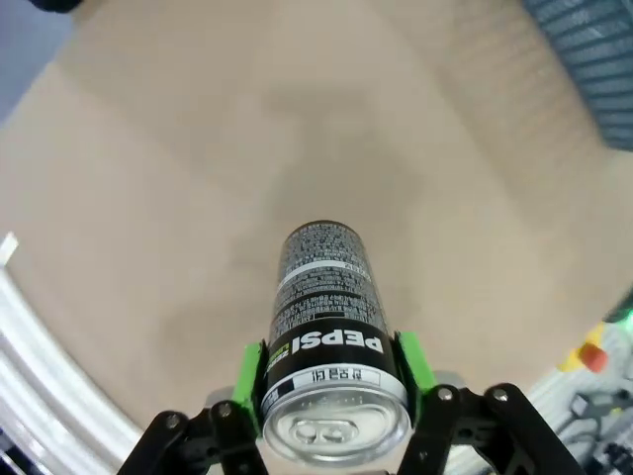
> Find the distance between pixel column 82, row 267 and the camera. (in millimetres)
It's roughly 292 mm from the lens.
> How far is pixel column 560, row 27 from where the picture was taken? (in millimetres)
Approximately 236 mm.
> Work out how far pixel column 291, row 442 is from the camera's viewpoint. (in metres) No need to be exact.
Looks like 0.11 m.
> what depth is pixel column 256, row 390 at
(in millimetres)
Somewhere near 116 mm.
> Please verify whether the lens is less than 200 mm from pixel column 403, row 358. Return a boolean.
True
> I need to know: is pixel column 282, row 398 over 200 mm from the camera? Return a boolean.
False
